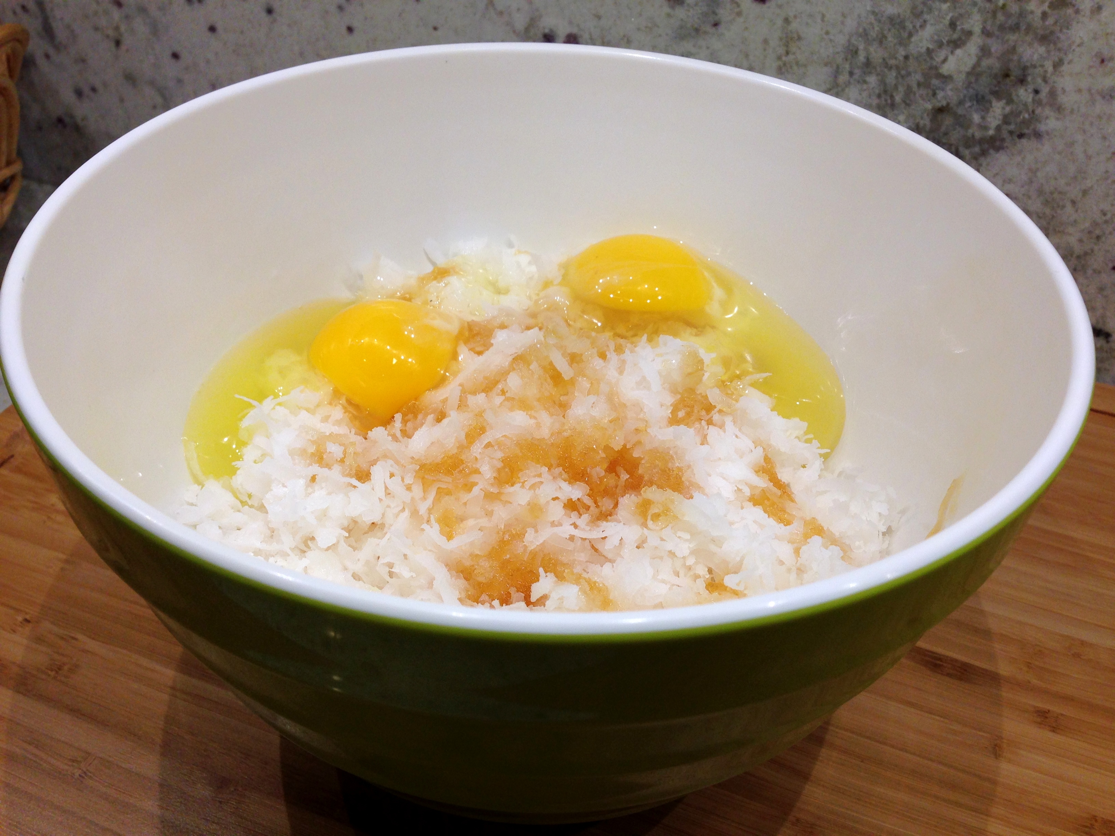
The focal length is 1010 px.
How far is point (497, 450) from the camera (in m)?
0.214
